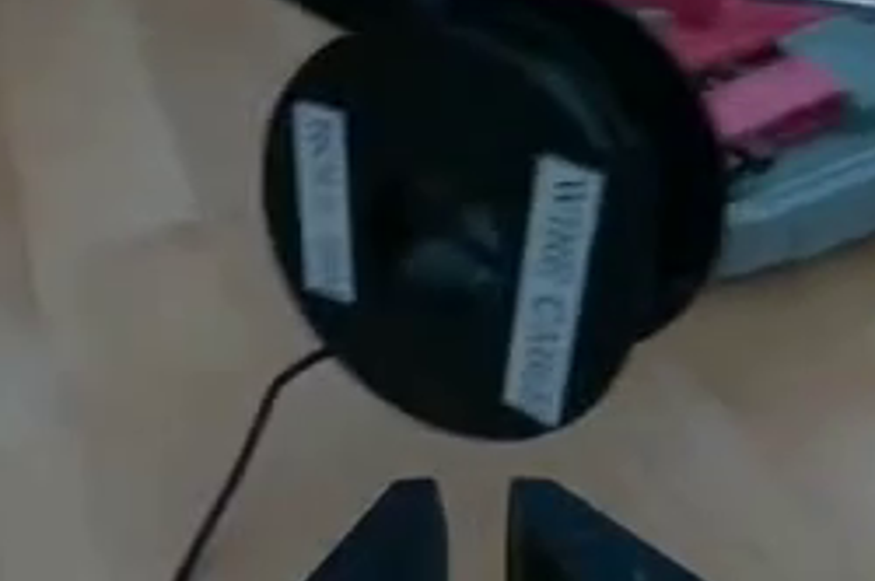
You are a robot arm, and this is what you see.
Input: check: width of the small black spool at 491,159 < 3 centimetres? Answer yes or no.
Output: no
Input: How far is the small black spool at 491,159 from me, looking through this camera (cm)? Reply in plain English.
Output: Looking through the camera, the small black spool at 491,159 is about 15.6 centimetres away.
